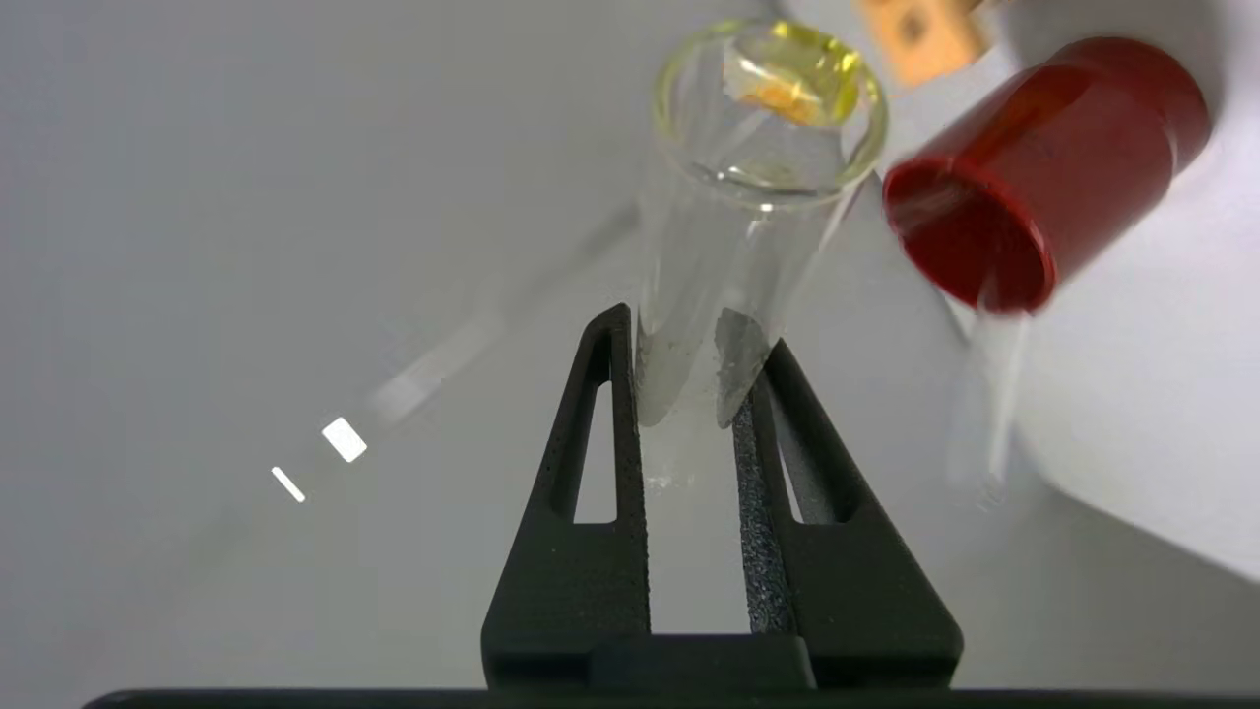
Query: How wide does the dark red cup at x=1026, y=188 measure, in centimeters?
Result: 7 cm
